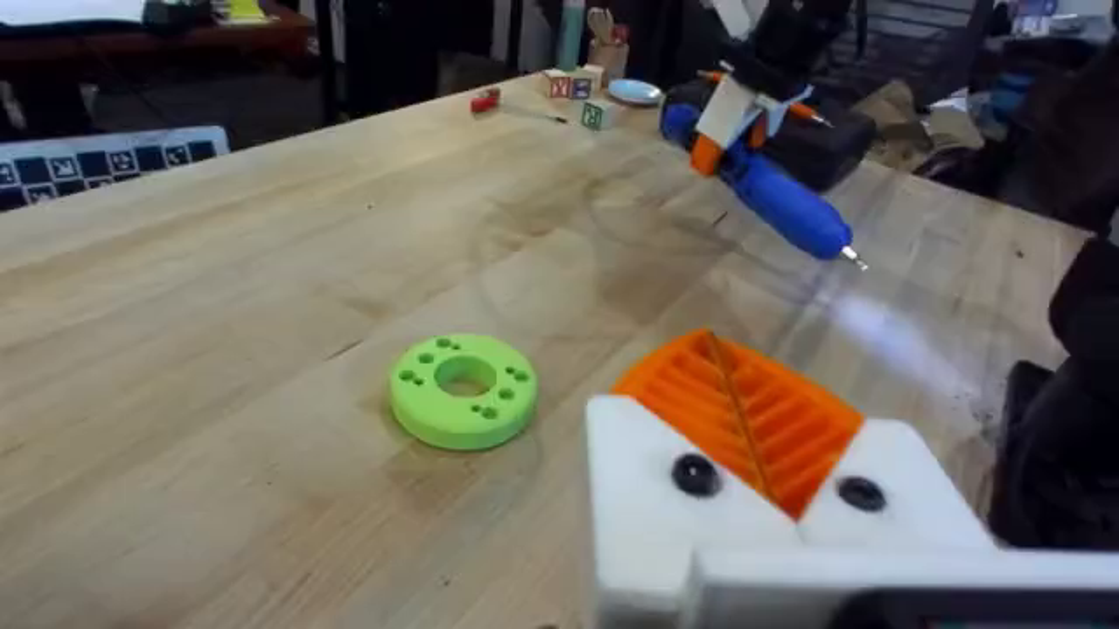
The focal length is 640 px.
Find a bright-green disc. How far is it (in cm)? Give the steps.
Position in the image: (460, 378)
Edges: (390, 392), (535, 392)
Size in the image = 535 − 390 = 145 px
Real size ≈ 8.5 cm
Depth = focal length × real size / size in the image = 640 × 8.5 / 145 = 37.5 cm
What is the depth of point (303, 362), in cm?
40.7
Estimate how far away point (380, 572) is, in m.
0.300
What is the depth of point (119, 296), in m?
0.436
